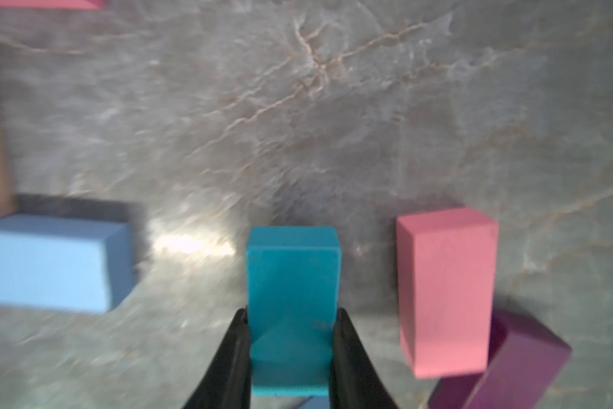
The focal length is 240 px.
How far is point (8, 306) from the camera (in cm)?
10.9
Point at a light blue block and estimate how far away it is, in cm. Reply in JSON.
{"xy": [25, 260], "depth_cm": 8.6}
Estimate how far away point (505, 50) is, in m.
0.080
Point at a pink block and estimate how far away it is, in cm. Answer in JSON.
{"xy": [447, 240], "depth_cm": 8.1}
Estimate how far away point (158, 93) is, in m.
0.084
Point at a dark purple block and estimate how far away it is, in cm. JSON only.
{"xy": [528, 353], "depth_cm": 9.4}
